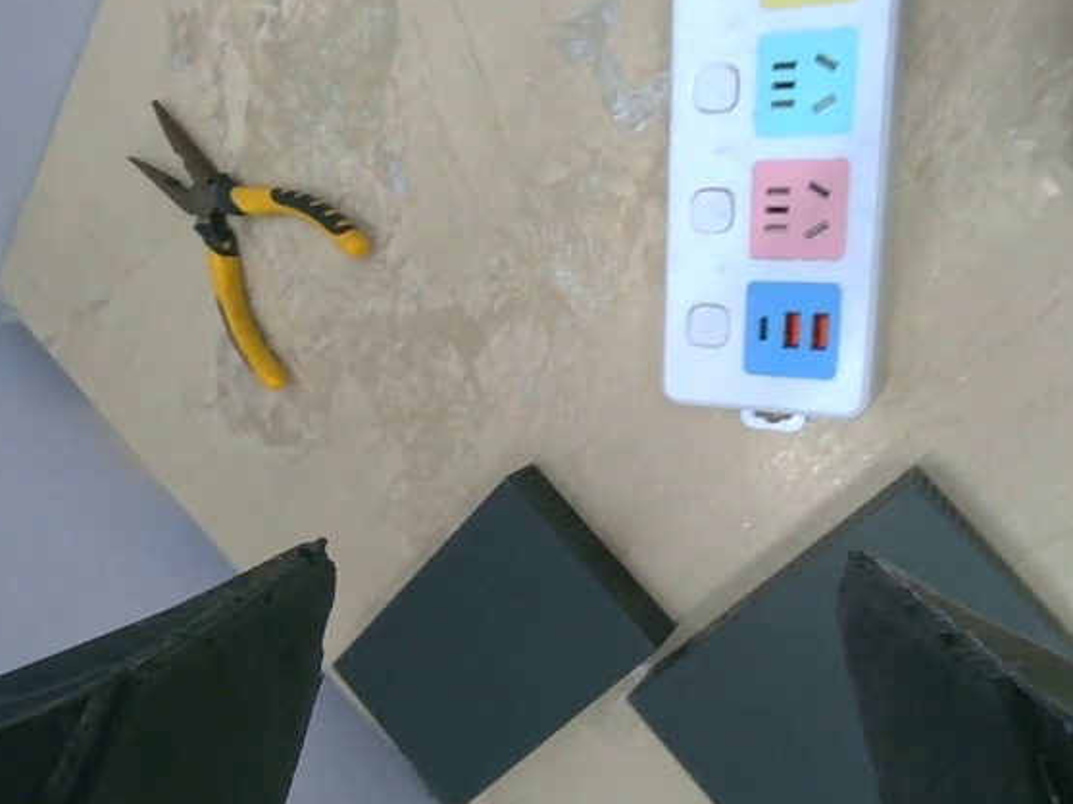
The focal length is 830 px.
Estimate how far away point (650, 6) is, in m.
0.325
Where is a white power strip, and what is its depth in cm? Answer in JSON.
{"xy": [783, 24], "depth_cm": 27.9}
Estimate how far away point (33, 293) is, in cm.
50.1
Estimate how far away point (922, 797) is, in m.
0.107
